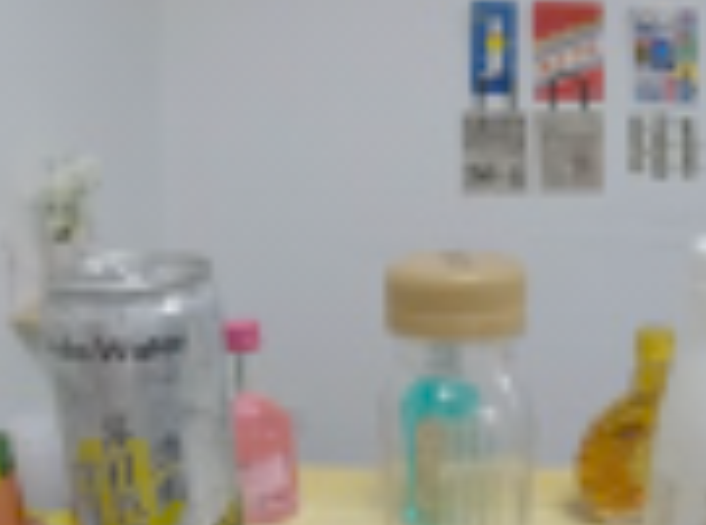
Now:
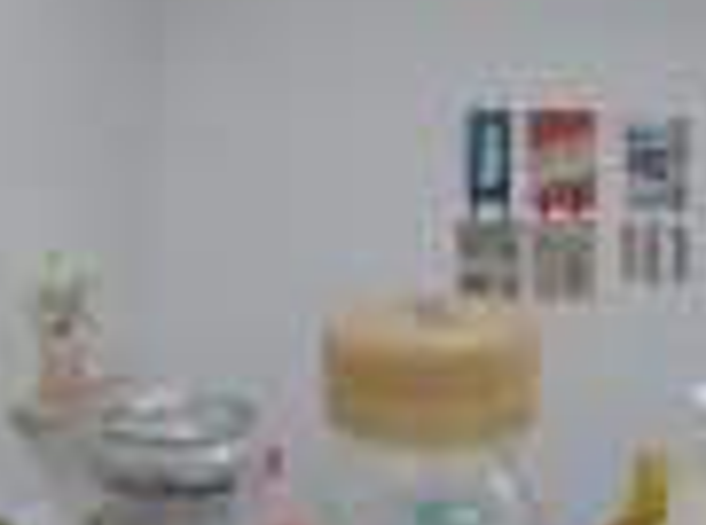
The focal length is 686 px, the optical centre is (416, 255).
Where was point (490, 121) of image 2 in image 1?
[494, 12]
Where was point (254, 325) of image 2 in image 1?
[259, 224]
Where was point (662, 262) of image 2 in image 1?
[670, 153]
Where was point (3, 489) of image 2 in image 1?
[6, 400]
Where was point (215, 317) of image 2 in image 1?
[219, 218]
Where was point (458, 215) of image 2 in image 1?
[465, 106]
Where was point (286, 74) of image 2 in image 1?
out of view
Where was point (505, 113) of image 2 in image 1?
[510, 4]
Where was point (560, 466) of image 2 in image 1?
[568, 362]
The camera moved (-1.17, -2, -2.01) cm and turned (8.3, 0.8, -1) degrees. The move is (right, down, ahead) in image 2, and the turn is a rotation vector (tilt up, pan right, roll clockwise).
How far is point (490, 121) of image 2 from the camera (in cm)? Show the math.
In image 1: (494, 12)
Lens distortion: too large to triangulate
Depth by eye ~ 201.0 cm
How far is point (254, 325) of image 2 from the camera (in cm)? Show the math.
In image 1: (259, 224)
Lens distortion: small
Without the rotation = (259, 224) rotated by (-8.3, -0.8, 1) degrees = (248, 321)
Parallax in x = 248 - 254 = -6 px, too small to triangulate
Depth by eye ~ 205.4 cm
